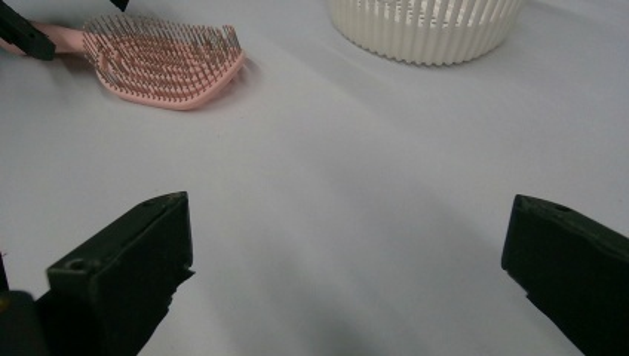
The camera is separated from the spot at pixel 380,168 by 19 cm.
From the viewpoint of this photo, the spot at pixel 241,181 is 19 cm away.
The camera sees the spot at pixel 328,97 at a depth of 23 cm.
Along the optical axis, the spot at pixel 381,98 is offset behind the spot at pixel 601,205 by 6 cm.
